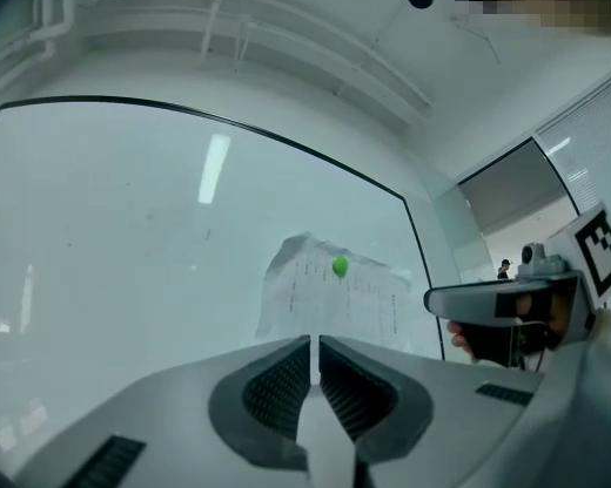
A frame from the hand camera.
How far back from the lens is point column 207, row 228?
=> Point column 207, row 228 sits about 20 cm away.
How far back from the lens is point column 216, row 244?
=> Point column 216, row 244 sits about 20 cm away.
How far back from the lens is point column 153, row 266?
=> Point column 153, row 266 sits about 16 cm away.
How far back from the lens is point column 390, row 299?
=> Point column 390, row 299 sits about 32 cm away.
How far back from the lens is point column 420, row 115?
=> Point column 420, row 115 sits about 167 cm away.
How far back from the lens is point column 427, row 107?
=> Point column 427, row 107 sits about 160 cm away.
